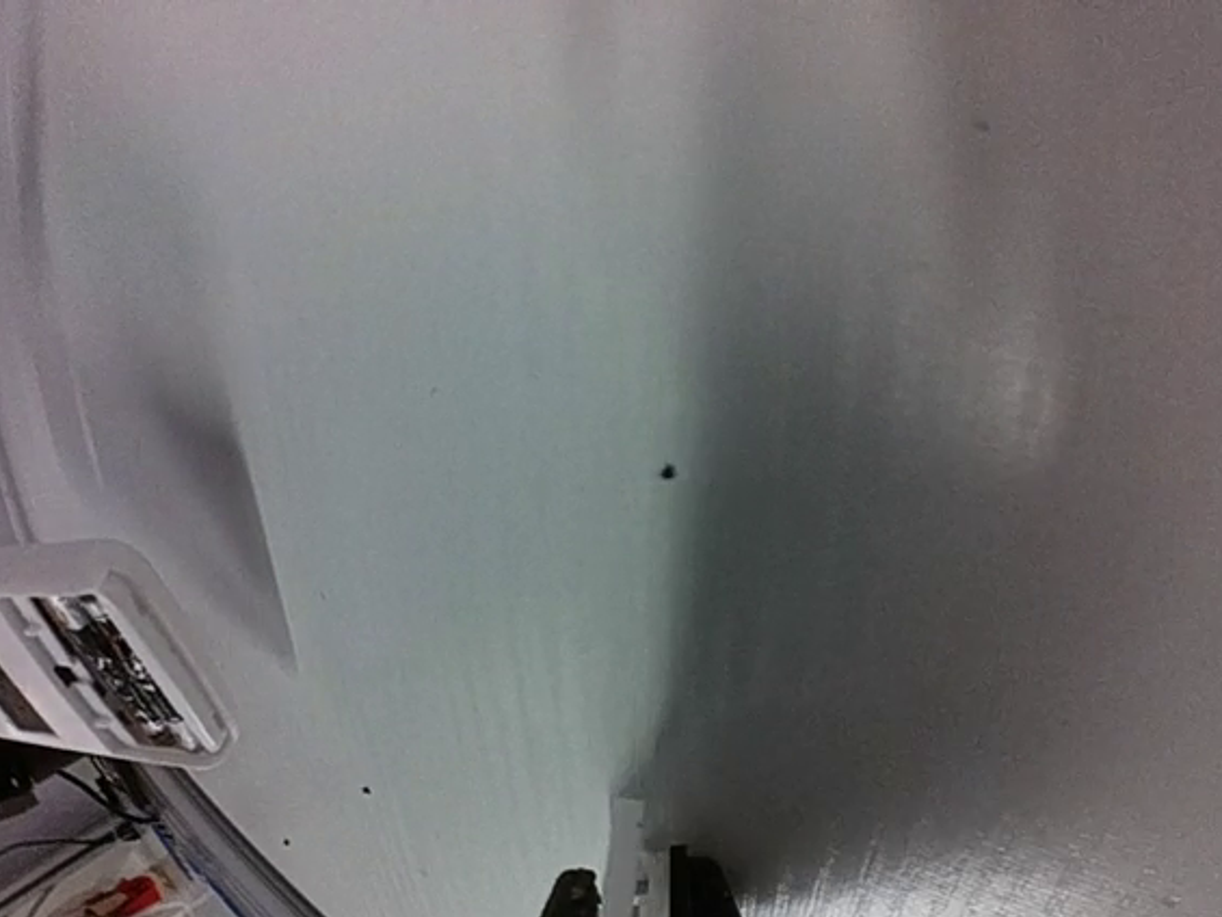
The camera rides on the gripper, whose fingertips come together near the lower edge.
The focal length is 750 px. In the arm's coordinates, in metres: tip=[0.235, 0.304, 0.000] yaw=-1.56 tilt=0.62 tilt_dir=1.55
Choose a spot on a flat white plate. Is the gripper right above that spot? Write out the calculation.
Flat white plate: pixel (630, 866)
Going straight down, the gripper lands at: (659, 869)
Error right in the picture ≈ 0.001 m
Error up in the picture ≈ 0.010 m
Picture right, in the arm's axes = (cos(yaw), sin(yaw)) = (cos(-1.56), sin(-1.56)) = (0.011, -1.000)
Picture up, in the arm's axes = (-sin(yaw), cos(yaw)) = (1.000, 0.011)
Move = error right * picture right + error up * picture up = 0.001 * (0.011, -1.000) + 0.010 * (1.000, 0.011) = (0.010, -0.001) m
Goal = tip + move = (0.235, 0.304) + (0.010, -0.001) = (0.245, 0.303) m
Length of the move = sqrt(0.010^2 + (-0.001)^2) = 0.010 m
Lined up (within 0.02 m)? 0.010 < 0.02, so yes
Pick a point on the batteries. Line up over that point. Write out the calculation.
Batteries: pixel (104, 656)
Going straight down, the gripper lands at: (659, 869)
Error right in the picture ≈ -0.099 m
Error up in the picture ≈ 0.016 m
Picture right, in the arm's axes = (cos(yaw), sin(yaw)) = (cos(-1.56), sin(-1.56)) = (0.011, -1.000)
Picture up, in the arm's axes = (-sin(yaw), cos(yaw)) = (1.000, 0.011)
Move = error right * picture right + error up * picture up = -0.099 * (0.011, -1.000) + 0.016 * (1.000, 0.011) = (0.015, 0.099) m
Goal = tip + move = (0.235, 0.304) + (0.015, 0.099) = (0.250, 0.403) m
Length of the move = sqrt(0.015^2 + 0.099^2) = 0.100 m
Already lined up (within 0.02 m)? 0.100 >= 0.02, so no
